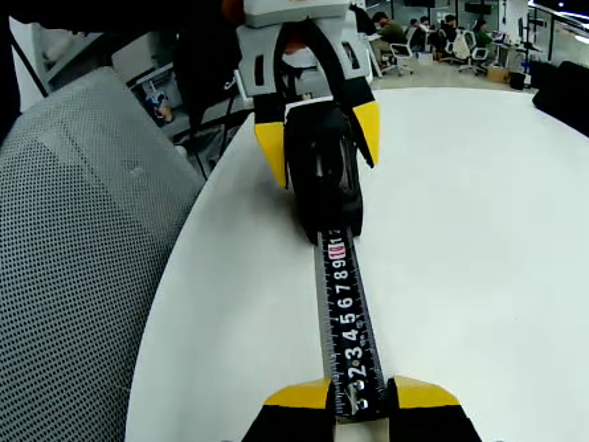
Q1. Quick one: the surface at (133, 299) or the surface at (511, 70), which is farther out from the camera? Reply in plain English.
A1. I think the surface at (511, 70).

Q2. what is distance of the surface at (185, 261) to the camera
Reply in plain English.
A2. 223 mm or so.

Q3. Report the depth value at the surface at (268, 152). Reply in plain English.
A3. Its depth is about 194 mm.

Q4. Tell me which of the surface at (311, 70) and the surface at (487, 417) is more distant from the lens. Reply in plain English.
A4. I think the surface at (311, 70).

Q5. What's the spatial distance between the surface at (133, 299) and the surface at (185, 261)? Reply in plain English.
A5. approx 62 mm

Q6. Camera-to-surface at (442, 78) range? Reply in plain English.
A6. About 3166 mm.

